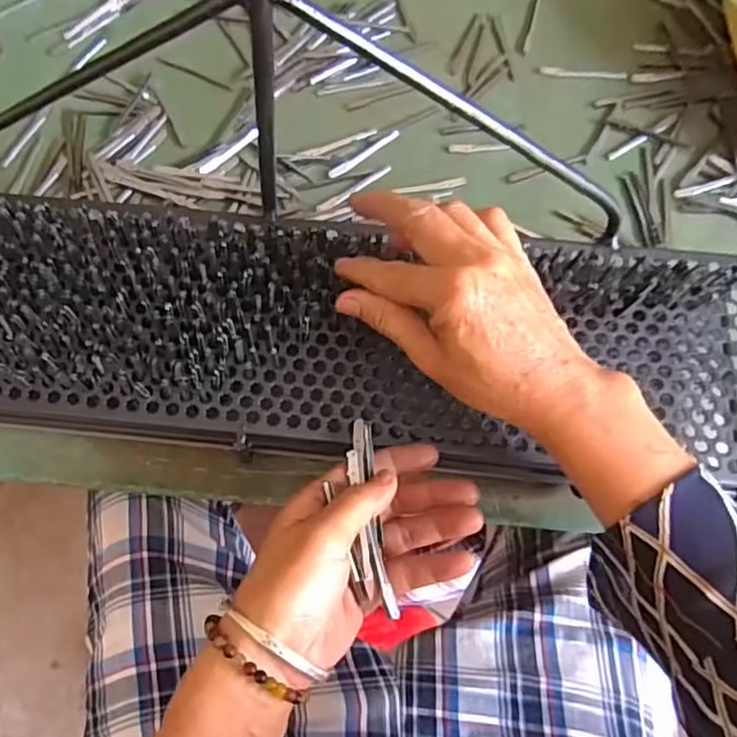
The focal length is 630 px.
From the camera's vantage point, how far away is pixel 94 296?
35.5 centimetres

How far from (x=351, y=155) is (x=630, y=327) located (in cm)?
24.0

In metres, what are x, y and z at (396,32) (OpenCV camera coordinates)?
(0.016, -0.275, 0.543)

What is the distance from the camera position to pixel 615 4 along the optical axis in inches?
23.10

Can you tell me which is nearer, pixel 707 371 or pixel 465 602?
pixel 707 371

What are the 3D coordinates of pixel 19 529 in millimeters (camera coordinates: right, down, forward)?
(-568, 261, 925)

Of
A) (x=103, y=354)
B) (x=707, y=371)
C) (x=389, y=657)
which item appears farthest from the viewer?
(x=389, y=657)

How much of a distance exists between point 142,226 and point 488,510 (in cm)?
28.5

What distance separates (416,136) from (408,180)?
0.040 metres

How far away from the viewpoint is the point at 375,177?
0.488 m

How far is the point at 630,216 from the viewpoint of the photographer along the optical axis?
50.9 cm

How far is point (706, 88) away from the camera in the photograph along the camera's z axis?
0.558m

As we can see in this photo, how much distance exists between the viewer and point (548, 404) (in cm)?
30.5

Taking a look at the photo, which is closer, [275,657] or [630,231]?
[275,657]

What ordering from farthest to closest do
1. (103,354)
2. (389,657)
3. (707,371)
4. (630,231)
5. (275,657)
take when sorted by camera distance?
(630,231), (389,657), (707,371), (103,354), (275,657)

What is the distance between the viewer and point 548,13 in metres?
0.572

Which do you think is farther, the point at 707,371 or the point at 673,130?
the point at 673,130

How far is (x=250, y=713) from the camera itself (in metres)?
0.273

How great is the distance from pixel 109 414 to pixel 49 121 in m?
0.285

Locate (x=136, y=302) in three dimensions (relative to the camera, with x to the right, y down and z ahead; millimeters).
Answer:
(-141, -39, 359)

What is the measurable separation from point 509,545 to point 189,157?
0.411 m

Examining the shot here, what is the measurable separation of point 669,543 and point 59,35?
1.865 feet

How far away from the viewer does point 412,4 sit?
56.5 cm
